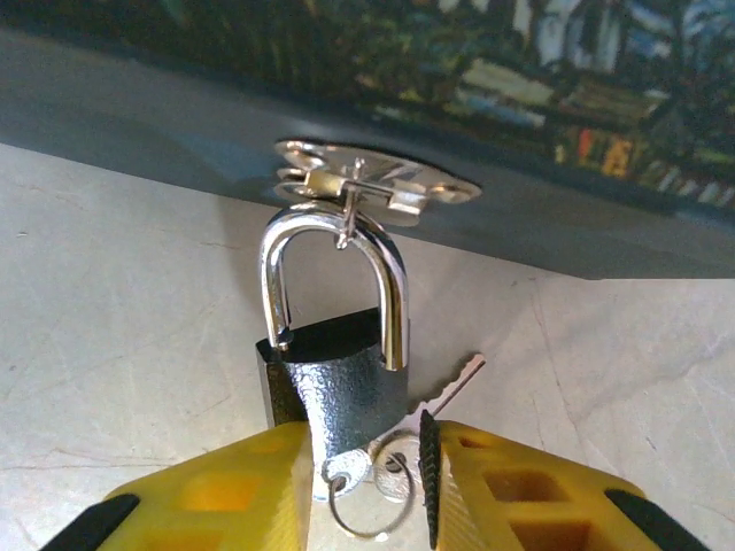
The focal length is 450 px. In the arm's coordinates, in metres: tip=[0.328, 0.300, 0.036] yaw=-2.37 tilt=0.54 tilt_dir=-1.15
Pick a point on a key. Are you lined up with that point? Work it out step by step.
Key: pixel (358, 465)
Going straight down, the gripper lands at: (367, 443)
Offset right in the picture ≈ 0.000 m
Offset up in the picture ≈ -0.010 m
Picture right, in the arm's axes = (cos(yaw), sin(yaw)) = (cos(-2.37), sin(-2.37)) = (-0.717, -0.697)
Picture up, in the arm's axes = (-sin(yaw), cos(yaw)) = (0.697, -0.717)
Move = offset right × picture right + offset up × picture up = 0.000 × (-0.717, -0.697) + (-0.010) × (0.697, -0.717) = (-0.007, 0.007) m
Target = tip + move = (0.328, 0.300) + (-0.007, 0.007) = (0.321, 0.307) m
Distance to move = √((-0.007)² + 0.007²) = 0.010 m
Lined up (within 0.02 m)? 0.010 < 0.02, so yes
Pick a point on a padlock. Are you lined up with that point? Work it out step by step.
Padlock: pixel (339, 385)
Going straight down, the gripper lands at: (367, 443)
Offset right in the picture ≈ -0.007 m
Offset up in the picture ≈ 0.014 m
Picture right, in the arm's axes = (cos(yaw), sin(yaw)) = (cos(-2.37), sin(-2.37)) = (-0.717, -0.697)
Picture up, in the arm's axes = (-sin(yaw), cos(yaw)) = (0.697, -0.717)
Move = offset right × picture right + offset up × picture up = -0.007 × (-0.717, -0.697) + 0.014 × (0.697, -0.717) = (0.015, -0.005) m
Target = tip + move = (0.328, 0.300) + (0.015, -0.005) = (0.343, 0.295) m
Distance to move = √(0.015² + (-0.005)²) = 0.016 m
Lined up (within 0.02 m)? 0.016 < 0.02, so yes
